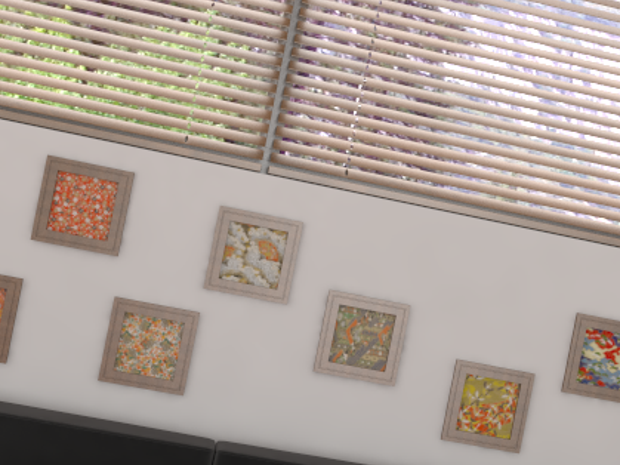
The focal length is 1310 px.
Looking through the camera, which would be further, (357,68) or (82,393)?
(357,68)

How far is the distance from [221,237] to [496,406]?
2.58 feet

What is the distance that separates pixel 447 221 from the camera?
319 centimetres

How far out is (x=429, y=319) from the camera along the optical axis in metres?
3.19

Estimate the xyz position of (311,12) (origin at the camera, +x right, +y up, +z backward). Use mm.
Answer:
(7, 572, -3455)

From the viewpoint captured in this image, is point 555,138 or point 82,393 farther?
point 555,138

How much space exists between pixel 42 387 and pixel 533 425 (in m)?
1.18

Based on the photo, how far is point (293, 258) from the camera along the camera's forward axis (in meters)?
3.16

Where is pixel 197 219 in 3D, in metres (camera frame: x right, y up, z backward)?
(-0.26, 0.03, -3.15)

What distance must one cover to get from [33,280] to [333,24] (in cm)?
104

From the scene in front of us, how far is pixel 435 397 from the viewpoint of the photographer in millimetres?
3189

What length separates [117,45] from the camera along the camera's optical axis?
11.4 feet

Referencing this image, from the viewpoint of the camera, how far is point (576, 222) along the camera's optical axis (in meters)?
3.49

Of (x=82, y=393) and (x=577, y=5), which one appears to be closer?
(x=82, y=393)

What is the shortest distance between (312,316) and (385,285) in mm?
190

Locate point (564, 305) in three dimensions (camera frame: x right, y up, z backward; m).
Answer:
(0.63, -0.18, -3.21)

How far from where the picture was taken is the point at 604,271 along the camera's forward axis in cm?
321

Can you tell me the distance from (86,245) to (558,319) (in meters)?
1.15

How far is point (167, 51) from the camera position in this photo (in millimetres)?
3429

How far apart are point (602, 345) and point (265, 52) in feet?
3.83

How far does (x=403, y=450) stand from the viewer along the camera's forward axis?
318cm
